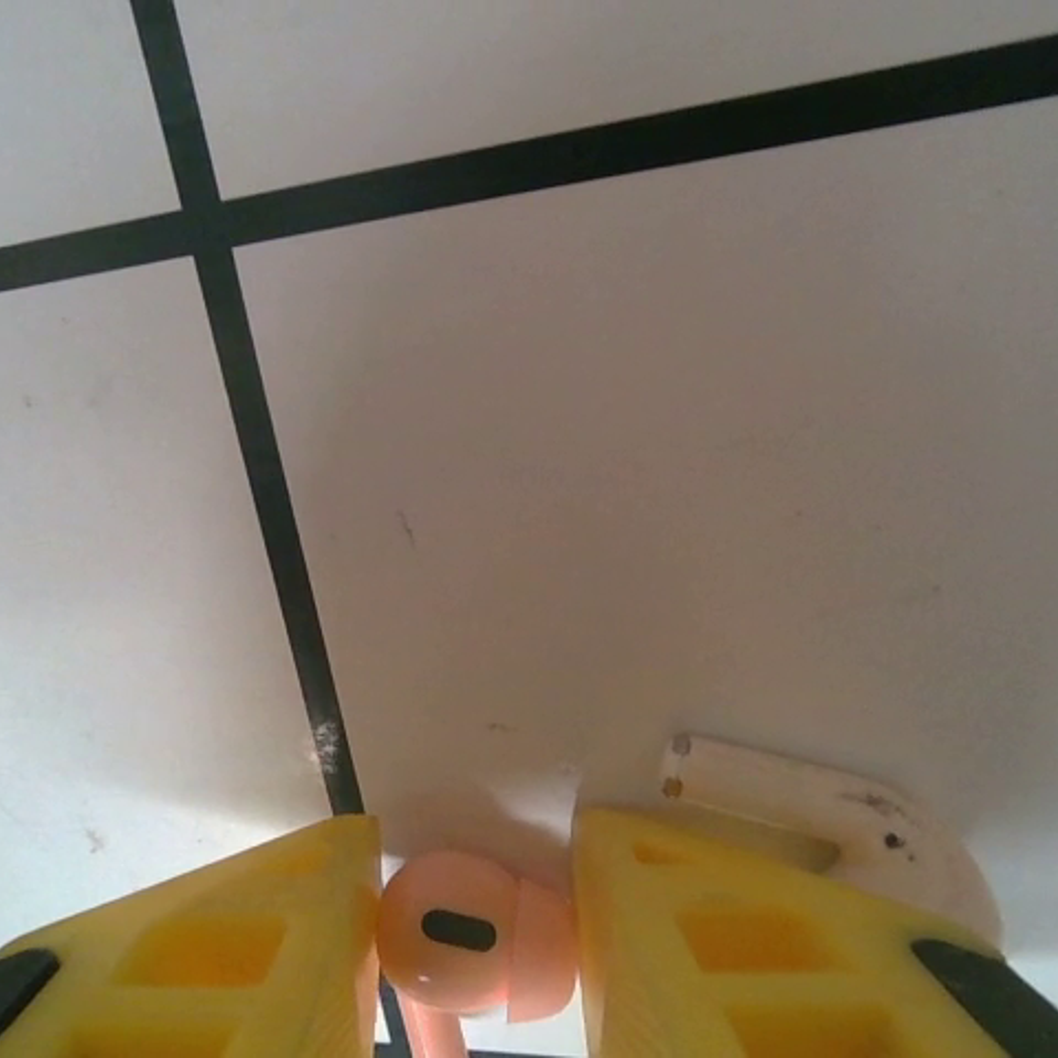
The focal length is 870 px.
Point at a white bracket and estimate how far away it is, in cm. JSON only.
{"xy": [812, 799], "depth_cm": 8.1}
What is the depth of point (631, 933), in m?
0.065
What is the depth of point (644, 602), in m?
0.081
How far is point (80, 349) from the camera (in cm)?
8.5
